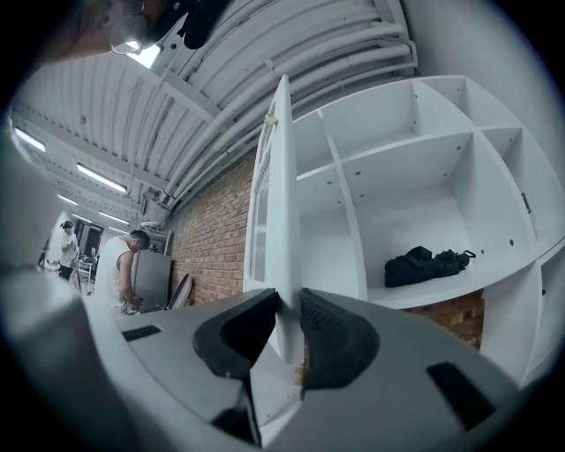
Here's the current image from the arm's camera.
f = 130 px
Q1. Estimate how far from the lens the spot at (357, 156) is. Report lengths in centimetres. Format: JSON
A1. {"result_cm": 27.6}

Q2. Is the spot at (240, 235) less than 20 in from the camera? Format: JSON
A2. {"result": false}

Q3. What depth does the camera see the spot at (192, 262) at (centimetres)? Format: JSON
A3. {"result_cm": 124.8}

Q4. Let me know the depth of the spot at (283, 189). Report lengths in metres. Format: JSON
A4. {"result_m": 0.131}

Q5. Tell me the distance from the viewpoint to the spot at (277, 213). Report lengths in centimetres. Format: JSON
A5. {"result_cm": 13.1}

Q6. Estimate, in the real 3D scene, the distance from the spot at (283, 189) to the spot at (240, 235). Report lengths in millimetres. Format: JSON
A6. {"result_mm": 852}

